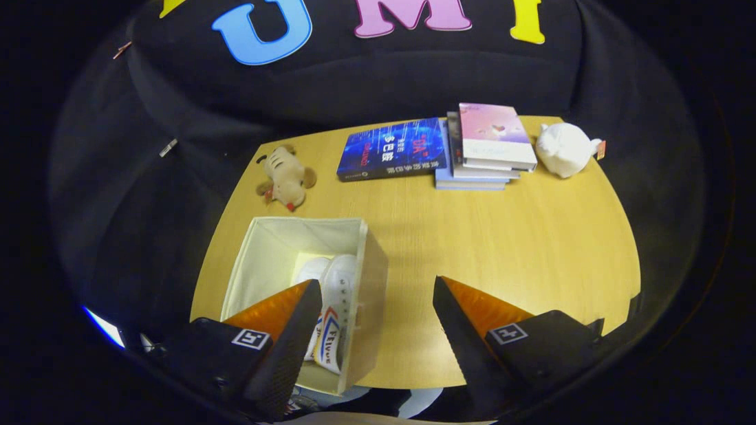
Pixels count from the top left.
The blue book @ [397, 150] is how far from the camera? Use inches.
21.0
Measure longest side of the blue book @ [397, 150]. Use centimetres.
26.5
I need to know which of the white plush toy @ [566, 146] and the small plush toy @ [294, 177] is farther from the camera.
small plush toy
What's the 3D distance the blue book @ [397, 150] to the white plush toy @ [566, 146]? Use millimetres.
421
